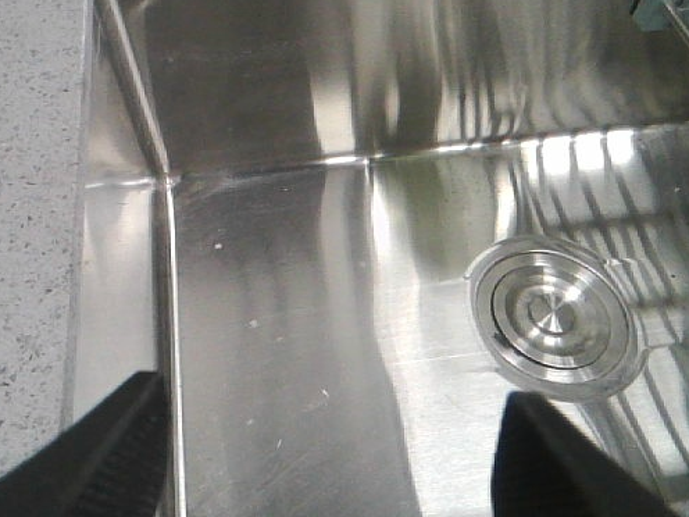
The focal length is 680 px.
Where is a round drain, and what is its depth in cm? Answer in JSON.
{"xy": [550, 313], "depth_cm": 50.6}
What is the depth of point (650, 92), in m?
0.569
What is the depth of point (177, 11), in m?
0.428
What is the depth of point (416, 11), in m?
0.463
